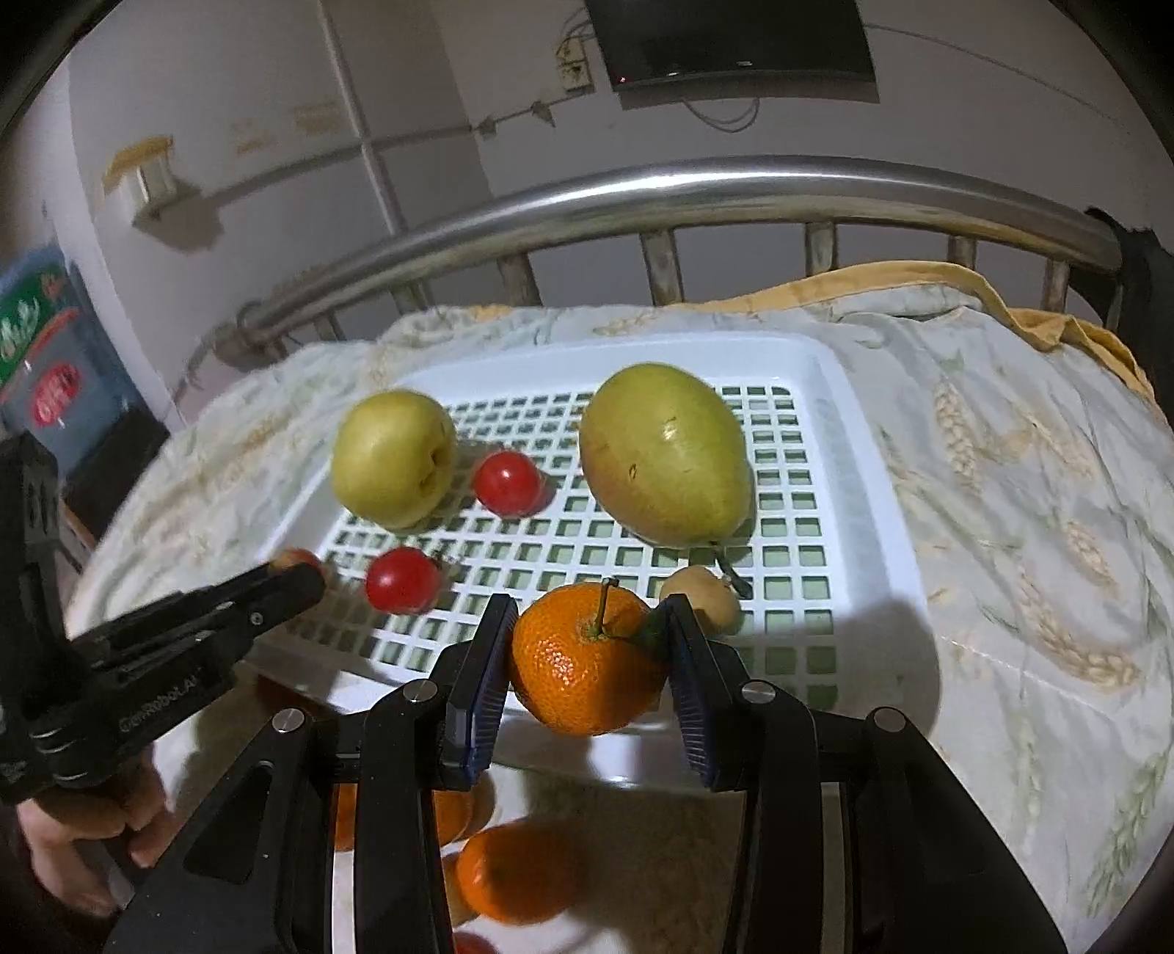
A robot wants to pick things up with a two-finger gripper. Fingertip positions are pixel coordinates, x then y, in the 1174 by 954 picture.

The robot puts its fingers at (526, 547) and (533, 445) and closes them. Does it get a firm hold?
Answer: Yes

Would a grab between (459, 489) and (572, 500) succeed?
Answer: No

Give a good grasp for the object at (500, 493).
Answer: [[508, 543], [528, 451]]

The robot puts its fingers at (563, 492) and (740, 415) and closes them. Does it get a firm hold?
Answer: Yes

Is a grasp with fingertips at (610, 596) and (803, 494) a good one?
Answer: No

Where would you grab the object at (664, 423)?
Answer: [[573, 443], [767, 480]]

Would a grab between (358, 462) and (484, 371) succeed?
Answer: No

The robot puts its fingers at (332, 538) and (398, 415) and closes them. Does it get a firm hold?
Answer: Yes

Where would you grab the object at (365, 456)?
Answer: [[327, 513], [462, 411]]

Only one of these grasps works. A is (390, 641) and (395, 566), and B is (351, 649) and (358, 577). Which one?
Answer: A

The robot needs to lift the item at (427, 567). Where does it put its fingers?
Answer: [[351, 601], [482, 591]]

